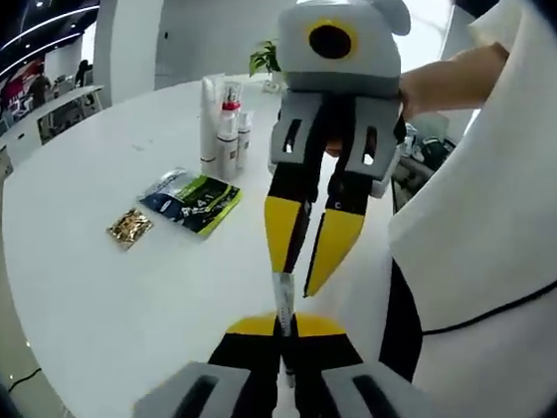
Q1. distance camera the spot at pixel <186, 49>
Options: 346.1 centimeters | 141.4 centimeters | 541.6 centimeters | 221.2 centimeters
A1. 221.2 centimeters

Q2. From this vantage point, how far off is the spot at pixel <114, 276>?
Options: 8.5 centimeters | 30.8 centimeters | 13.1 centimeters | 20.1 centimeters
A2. 20.1 centimeters

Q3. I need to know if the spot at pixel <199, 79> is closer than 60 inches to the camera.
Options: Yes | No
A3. No

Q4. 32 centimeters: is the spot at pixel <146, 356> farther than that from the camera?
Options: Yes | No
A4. No

